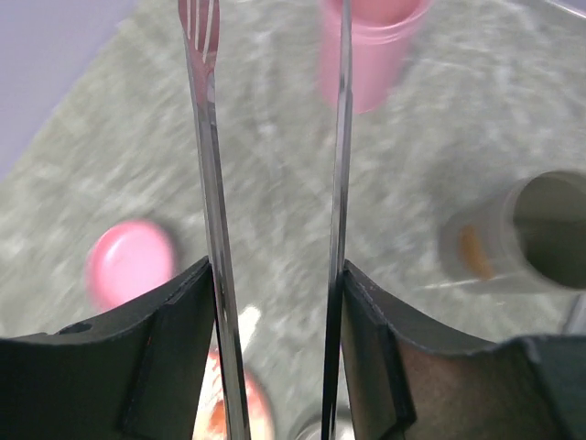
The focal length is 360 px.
additional distance the surface at x=148, y=176 beyond the surface at x=366, y=44 (metres): 0.121
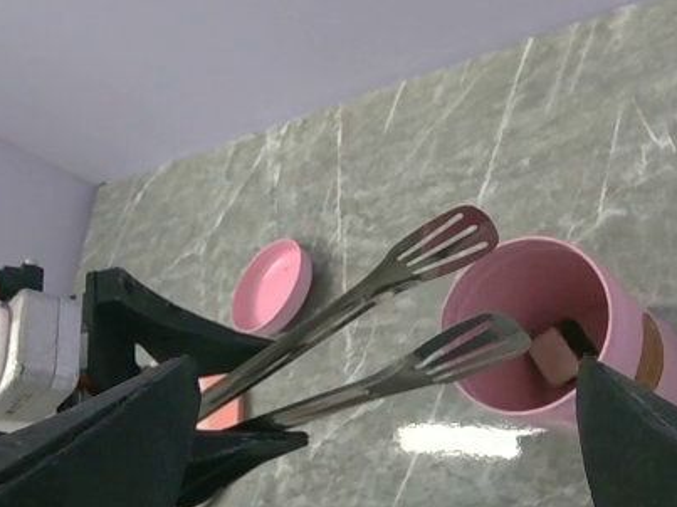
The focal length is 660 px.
additional distance the surface at x=563, y=492 beyond the surface at x=472, y=323 (metres): 0.177
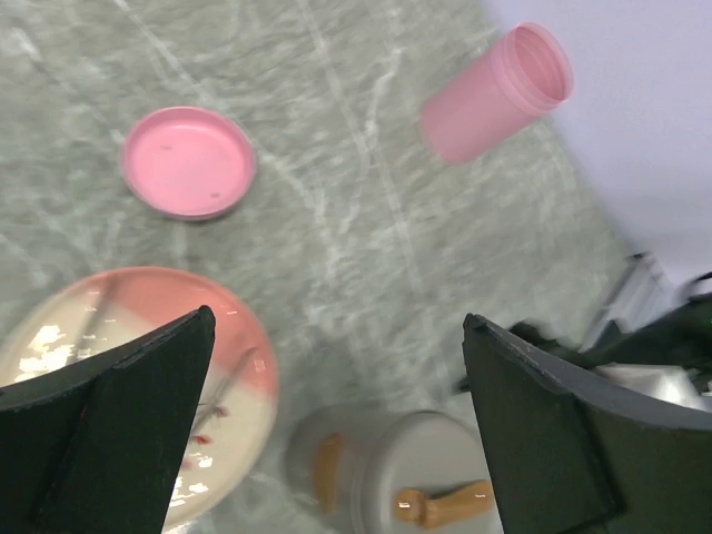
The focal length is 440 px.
additional distance the surface at x=347, y=157 beyond the surface at x=21, y=179 (metres): 0.169
